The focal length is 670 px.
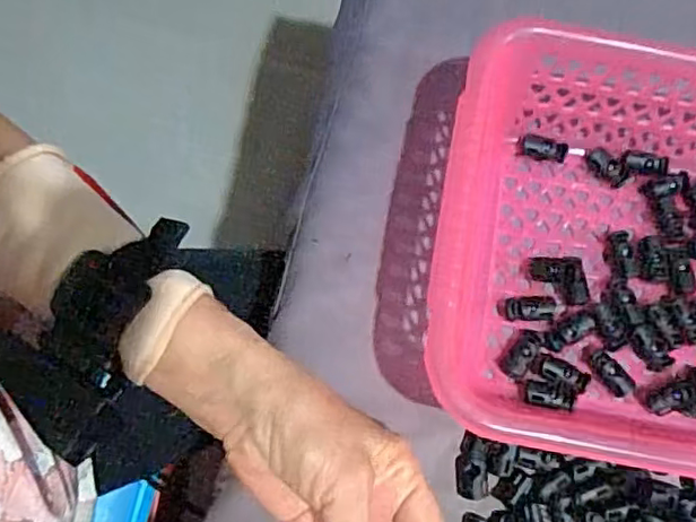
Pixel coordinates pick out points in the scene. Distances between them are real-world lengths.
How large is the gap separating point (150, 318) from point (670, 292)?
0.280 meters

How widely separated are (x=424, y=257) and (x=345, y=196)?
2.34 inches

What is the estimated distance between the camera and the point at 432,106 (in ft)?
1.350

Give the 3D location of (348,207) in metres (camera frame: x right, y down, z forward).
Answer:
(0.000, -0.031, 0.393)

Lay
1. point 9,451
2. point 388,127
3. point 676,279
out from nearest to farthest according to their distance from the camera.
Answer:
point 9,451 → point 676,279 → point 388,127

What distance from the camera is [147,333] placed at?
30.0 cm

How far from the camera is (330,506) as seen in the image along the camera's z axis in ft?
0.915

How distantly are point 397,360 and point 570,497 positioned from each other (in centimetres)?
11.0

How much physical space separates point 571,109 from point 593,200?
56 millimetres

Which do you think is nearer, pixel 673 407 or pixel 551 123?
pixel 673 407

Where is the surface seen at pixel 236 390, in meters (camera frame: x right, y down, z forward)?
(-0.048, 0.056, 0.295)

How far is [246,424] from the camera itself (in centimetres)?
29.5

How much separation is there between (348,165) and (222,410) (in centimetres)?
17.2

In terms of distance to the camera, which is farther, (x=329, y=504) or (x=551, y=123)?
(x=551, y=123)

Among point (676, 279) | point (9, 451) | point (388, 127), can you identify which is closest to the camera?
point (9, 451)

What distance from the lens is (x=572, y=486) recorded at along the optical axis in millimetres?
332

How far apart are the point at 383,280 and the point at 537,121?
0.134m

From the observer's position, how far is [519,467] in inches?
13.30

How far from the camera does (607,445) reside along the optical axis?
0.278m

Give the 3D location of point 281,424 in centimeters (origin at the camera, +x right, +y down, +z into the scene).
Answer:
(-2.8, 6.9, 28.7)

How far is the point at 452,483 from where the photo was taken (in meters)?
0.345

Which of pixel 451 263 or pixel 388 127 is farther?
pixel 388 127

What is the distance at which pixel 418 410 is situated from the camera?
0.354m
